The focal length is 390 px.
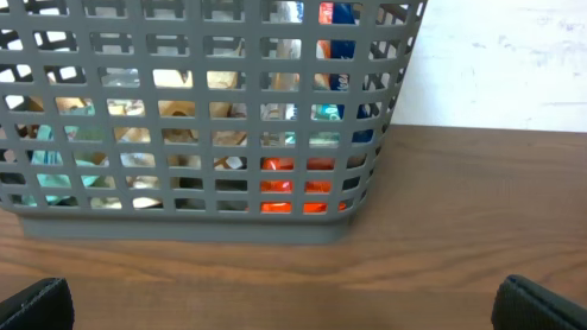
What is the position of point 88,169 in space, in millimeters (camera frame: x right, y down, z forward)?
(-162, 3, 300)

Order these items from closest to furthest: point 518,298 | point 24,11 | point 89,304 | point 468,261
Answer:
point 518,298 < point 24,11 < point 89,304 < point 468,261

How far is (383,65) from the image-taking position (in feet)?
0.87

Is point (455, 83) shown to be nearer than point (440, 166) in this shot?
No

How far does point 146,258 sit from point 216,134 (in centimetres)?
13.9

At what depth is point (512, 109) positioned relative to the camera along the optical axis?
619 mm

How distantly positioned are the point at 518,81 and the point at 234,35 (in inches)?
20.55

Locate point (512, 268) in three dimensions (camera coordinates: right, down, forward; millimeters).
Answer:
(201, 95, 354)

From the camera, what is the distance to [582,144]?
60.2 cm

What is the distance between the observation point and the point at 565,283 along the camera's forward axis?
34.2 centimetres

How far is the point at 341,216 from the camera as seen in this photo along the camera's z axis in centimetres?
34.4

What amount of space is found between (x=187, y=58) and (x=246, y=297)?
189 millimetres

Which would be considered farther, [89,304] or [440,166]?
[440,166]

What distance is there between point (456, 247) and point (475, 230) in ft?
0.13

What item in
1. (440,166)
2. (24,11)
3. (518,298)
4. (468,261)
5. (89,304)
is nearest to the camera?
(518,298)

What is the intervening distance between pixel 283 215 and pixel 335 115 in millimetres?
102

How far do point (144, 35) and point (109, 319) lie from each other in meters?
0.21

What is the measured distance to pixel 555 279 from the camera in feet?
1.13

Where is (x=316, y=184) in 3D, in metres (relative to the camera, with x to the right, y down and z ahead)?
(0.019, 0.017, 0.326)

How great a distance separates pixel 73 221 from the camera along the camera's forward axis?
1.120 feet

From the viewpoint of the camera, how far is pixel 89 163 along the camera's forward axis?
0.31 meters

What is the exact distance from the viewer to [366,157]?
0.31 metres
